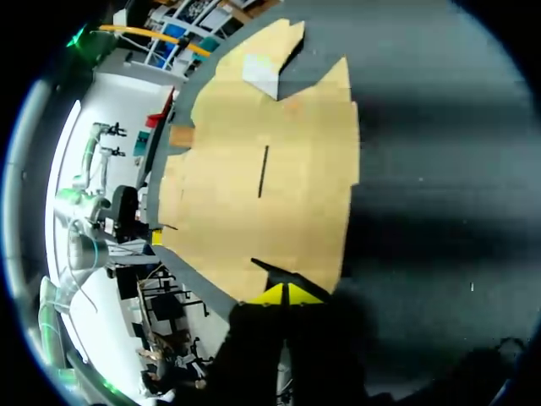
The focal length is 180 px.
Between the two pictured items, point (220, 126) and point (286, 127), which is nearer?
point (286, 127)

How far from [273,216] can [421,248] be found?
0.099m

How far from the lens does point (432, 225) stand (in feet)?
0.214

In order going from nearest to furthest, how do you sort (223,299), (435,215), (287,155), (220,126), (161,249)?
(435,215) < (287,155) < (223,299) < (220,126) < (161,249)

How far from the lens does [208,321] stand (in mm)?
1682

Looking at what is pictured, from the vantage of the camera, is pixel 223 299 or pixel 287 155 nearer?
pixel 287 155

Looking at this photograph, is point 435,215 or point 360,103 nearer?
point 435,215

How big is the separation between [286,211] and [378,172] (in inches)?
2.55

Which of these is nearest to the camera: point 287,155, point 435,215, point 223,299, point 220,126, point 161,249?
point 435,215

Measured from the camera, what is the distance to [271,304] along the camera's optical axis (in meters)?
0.078

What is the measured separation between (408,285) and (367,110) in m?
0.106

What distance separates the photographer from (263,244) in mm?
133

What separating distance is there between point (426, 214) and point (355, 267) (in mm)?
49

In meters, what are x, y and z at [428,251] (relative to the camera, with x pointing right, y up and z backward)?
(0.072, -0.017, -0.065)

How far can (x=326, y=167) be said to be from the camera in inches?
4.13

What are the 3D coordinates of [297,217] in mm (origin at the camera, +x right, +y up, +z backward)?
(10, 0, -116)

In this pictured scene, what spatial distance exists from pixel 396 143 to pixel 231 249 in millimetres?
156

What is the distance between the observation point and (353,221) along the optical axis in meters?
0.092

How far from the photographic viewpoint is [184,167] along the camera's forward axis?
272 mm

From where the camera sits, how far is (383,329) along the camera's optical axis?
0.073 metres

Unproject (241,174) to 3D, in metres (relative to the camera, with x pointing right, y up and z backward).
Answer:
(-0.039, 0.039, -0.158)

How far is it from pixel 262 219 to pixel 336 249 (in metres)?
0.062

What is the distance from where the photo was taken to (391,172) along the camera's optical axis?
0.081 meters
